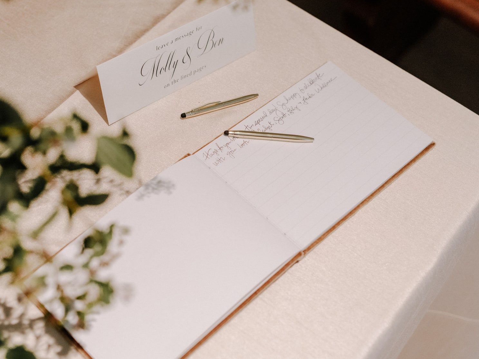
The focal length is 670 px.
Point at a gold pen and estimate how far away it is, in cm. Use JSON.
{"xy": [268, 136], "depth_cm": 86.3}
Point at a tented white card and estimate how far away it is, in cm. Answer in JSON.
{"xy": [176, 59], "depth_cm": 87.5}
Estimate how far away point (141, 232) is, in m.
0.788
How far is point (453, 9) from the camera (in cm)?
110.3
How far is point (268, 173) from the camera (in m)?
0.841
